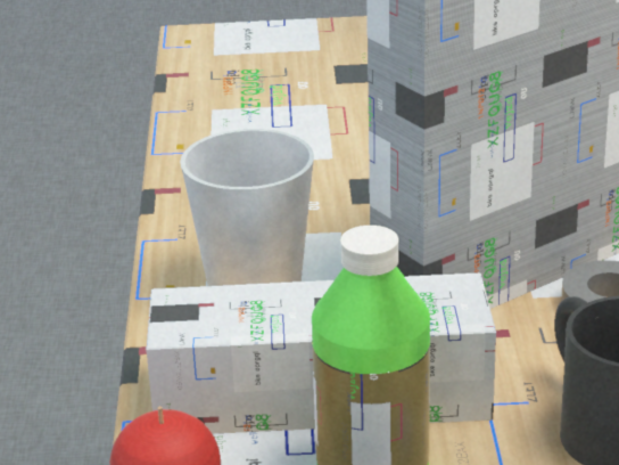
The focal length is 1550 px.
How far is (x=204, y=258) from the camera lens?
1.035 metres

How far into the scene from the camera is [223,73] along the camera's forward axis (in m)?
1.401

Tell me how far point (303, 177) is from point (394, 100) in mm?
82

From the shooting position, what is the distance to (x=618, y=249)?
3.606 feet

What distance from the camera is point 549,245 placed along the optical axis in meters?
1.053

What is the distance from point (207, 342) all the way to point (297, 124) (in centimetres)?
43.0

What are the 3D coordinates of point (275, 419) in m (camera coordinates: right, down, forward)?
(-0.020, 0.112, 0.929)

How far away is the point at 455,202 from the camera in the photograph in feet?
3.226

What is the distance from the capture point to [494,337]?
35.71 inches

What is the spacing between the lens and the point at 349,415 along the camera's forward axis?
83.7 cm

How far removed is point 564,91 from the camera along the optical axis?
1.002 meters

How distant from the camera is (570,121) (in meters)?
1.016

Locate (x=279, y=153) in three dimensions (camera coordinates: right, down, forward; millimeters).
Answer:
(-20, -53, 1052)

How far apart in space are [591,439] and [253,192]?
26.0 cm

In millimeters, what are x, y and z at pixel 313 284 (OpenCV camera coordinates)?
(2, 32, 957)
